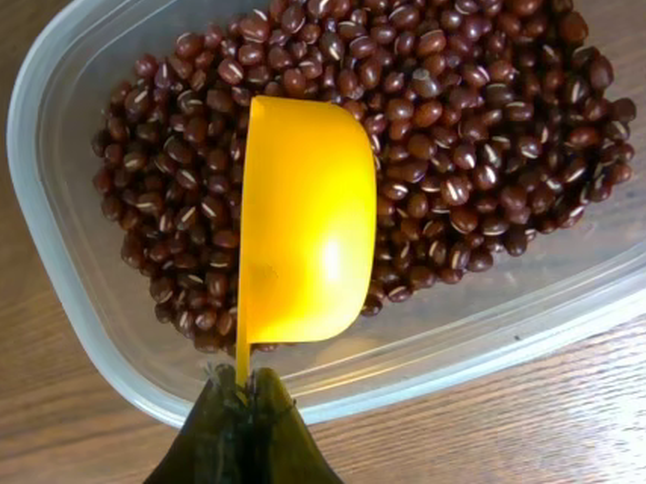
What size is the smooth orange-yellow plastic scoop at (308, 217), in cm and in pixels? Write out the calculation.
True span ≈ 5.4 cm
Endpoints: (303, 340), (313, 101)
Span in the image = √((313 - 303)² + (340 - 101)²) = 239 px
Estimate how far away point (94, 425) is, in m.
0.215
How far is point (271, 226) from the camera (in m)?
0.098
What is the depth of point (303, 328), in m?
0.103
